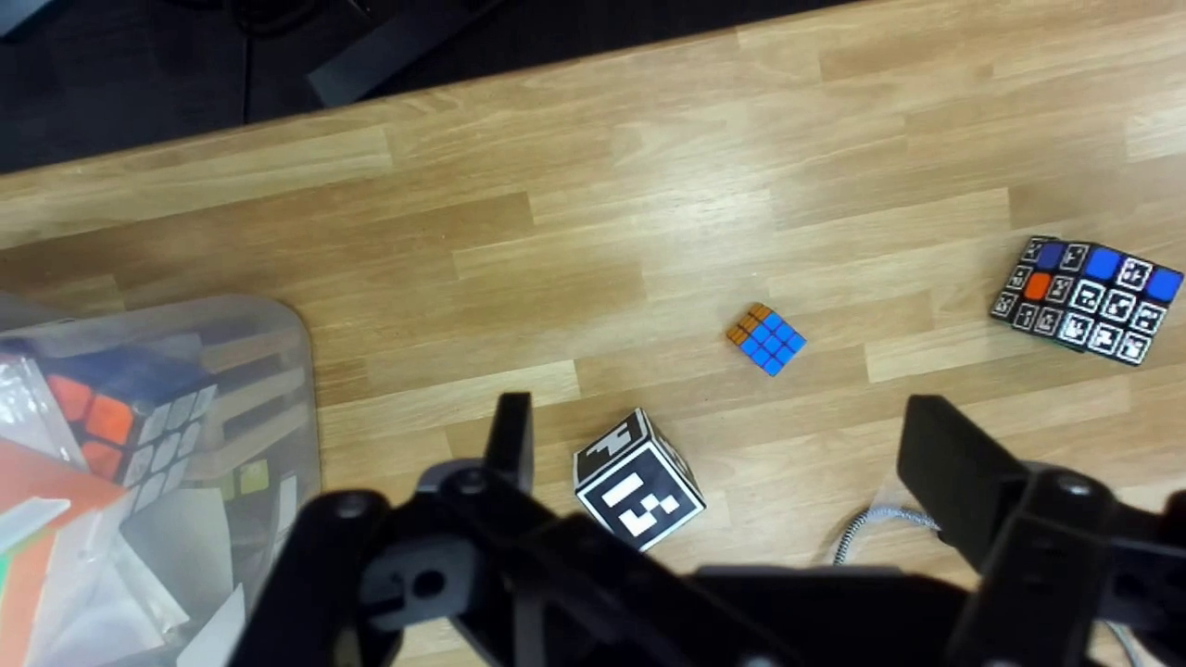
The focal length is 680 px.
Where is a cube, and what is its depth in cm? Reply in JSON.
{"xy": [639, 496], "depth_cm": 38.6}
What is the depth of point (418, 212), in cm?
41.4
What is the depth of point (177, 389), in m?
0.279
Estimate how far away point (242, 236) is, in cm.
41.5
